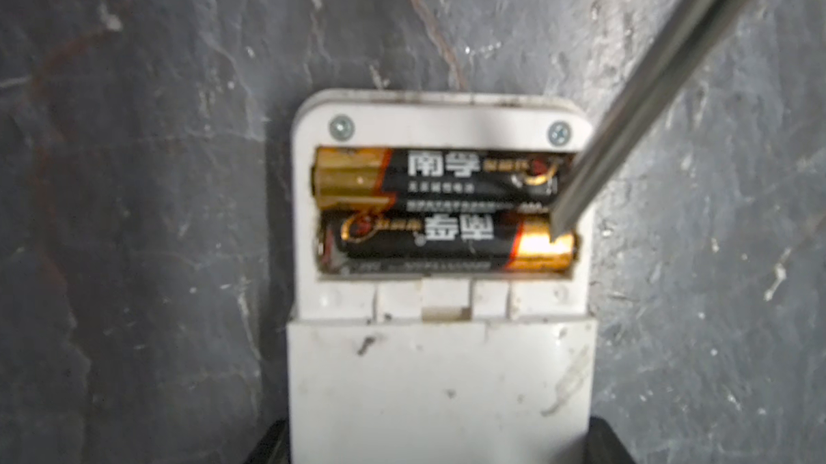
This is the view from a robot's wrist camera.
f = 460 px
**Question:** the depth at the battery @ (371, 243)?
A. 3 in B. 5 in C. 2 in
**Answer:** A.

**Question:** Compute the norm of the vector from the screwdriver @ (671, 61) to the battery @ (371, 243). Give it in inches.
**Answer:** 2 in

